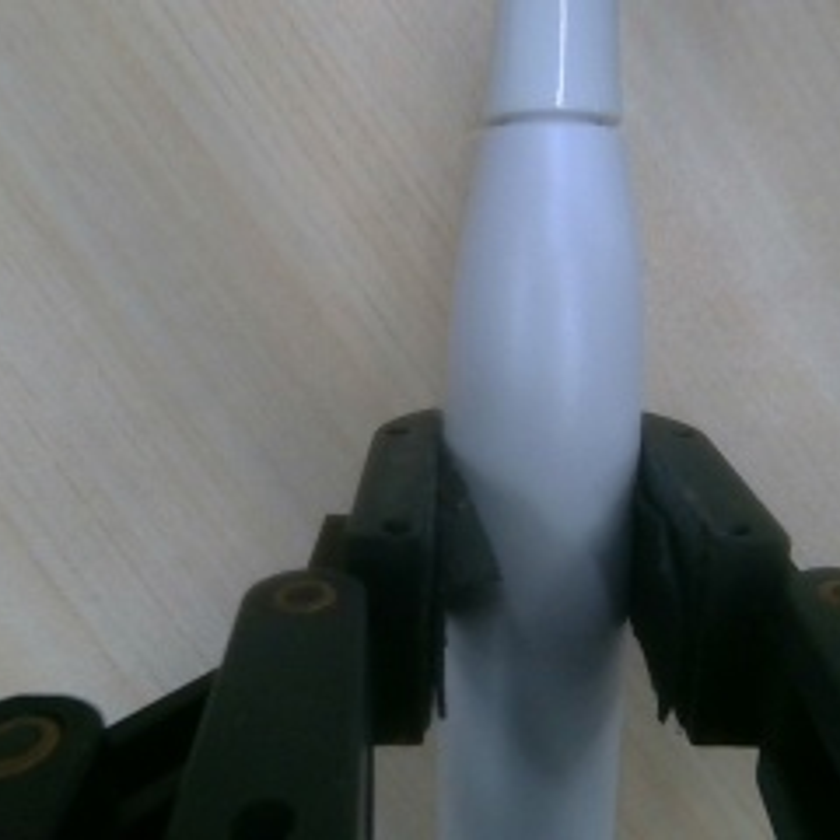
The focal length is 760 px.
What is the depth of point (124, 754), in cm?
6.2
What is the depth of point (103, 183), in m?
0.116
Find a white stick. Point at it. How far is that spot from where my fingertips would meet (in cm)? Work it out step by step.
Where the fingertips would meet: at (520, 464), depth ≈ 11.2 cm
White stick: at (547, 316), depth ≈ 8.5 cm
Ahead = object depth − fingertip depth = 8.5 − 11.2 = -2.7 cm
Right of the fingertips ≈ 0.1 cm
Down from the fingertips ≈ -1.8 cm
Total distance = √(ahead² + right² + down²) = √((-2.7)² + 0.1² + (-1.8)²) = 3.2 cm
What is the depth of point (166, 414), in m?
0.121
